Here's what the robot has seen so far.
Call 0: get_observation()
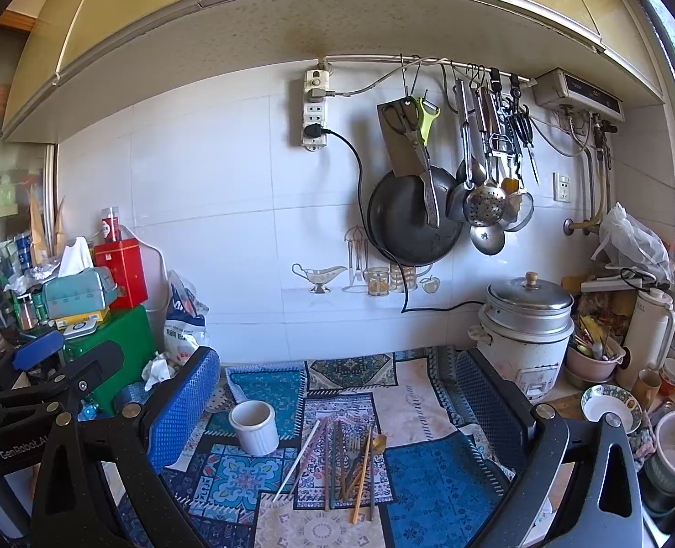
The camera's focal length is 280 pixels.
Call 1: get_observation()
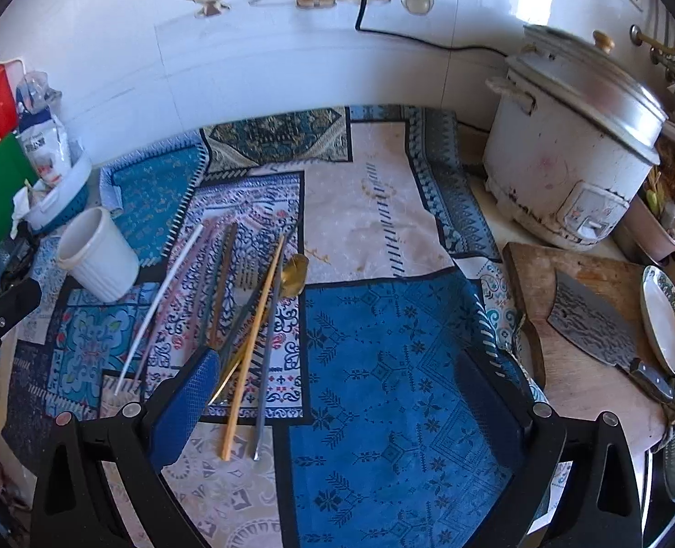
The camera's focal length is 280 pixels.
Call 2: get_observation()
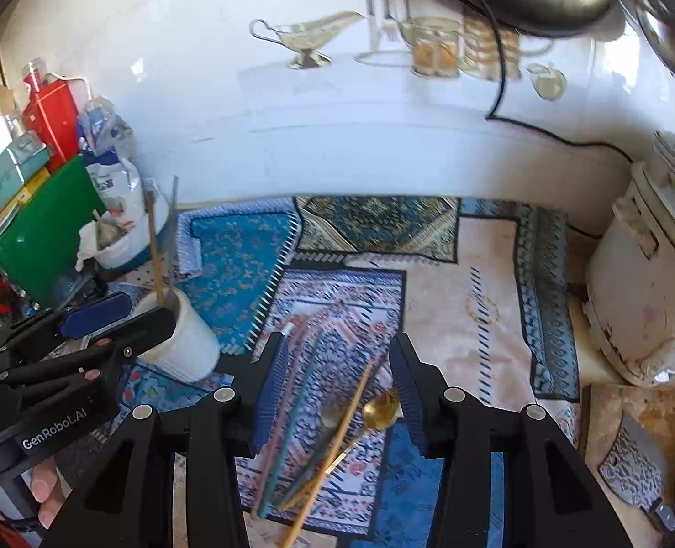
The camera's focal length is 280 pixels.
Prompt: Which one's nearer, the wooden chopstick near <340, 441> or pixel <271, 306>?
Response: the wooden chopstick near <340, 441>

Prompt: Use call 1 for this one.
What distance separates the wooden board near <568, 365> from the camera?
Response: about 20.8 centimetres

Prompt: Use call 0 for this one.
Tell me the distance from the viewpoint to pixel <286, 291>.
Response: about 70.2 centimetres

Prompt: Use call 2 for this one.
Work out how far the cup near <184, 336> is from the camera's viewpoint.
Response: about 25.9 centimetres

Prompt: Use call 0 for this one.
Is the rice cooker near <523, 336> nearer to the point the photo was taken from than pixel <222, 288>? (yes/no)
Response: yes

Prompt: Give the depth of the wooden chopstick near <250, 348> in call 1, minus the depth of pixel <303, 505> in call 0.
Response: -11.6 centimetres

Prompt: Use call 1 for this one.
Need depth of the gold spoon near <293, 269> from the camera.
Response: about 28.5 centimetres

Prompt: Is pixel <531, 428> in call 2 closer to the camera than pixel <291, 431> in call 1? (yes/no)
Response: yes

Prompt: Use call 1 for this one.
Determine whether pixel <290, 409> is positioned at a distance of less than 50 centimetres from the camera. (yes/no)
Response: yes

